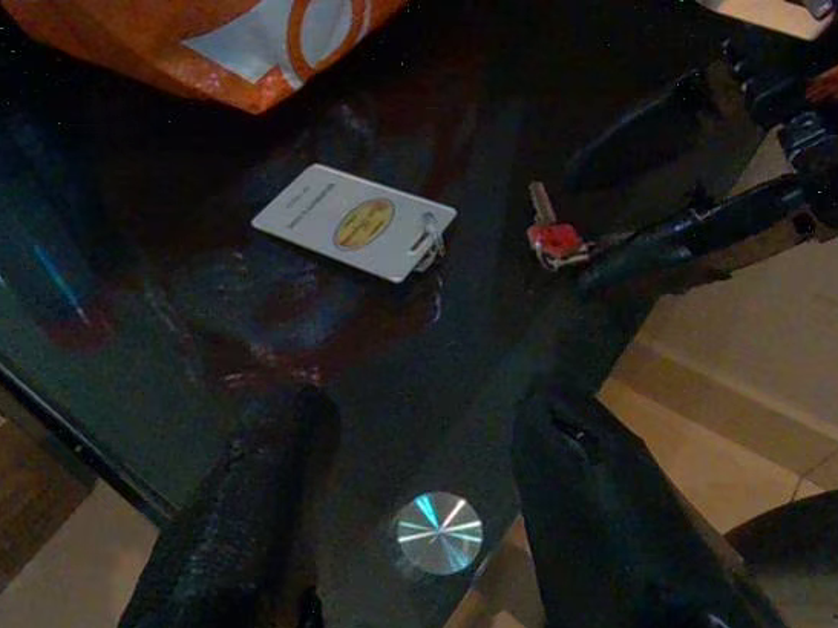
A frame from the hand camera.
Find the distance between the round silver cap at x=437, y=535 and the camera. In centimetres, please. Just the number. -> 21.6
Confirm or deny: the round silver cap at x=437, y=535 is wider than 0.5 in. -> Yes
